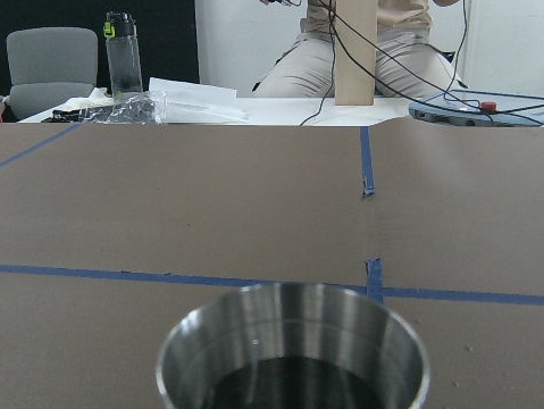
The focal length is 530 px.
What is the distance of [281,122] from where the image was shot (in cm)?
115.1

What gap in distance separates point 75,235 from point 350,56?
960 mm

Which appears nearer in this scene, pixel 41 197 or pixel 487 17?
pixel 41 197

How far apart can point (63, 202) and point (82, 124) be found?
30.3cm

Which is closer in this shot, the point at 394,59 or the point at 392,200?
the point at 392,200

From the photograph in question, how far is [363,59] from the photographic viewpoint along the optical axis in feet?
4.038

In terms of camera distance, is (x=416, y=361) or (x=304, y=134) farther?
(x=304, y=134)

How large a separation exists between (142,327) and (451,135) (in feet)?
1.552

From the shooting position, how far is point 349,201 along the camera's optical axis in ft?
1.509

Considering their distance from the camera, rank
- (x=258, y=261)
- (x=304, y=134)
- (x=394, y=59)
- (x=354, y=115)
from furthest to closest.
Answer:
(x=394, y=59)
(x=354, y=115)
(x=304, y=134)
(x=258, y=261)

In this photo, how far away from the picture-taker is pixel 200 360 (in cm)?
10.9

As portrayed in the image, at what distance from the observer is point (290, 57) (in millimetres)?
1566

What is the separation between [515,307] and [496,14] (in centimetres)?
240.1

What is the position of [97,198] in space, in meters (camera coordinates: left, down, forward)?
(0.162, -0.006, 0.484)

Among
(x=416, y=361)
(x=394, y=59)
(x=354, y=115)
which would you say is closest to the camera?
(x=416, y=361)

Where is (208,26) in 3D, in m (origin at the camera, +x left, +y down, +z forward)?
(0.303, -0.846, 2.483)

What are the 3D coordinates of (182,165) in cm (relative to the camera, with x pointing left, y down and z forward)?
(9.7, -4.2, 56.4)

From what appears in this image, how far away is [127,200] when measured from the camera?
47.6cm

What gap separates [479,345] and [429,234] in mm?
131

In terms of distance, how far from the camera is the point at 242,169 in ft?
1.782

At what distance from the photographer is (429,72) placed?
1.483m

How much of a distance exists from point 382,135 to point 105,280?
0.410 m

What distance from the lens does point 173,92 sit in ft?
3.715
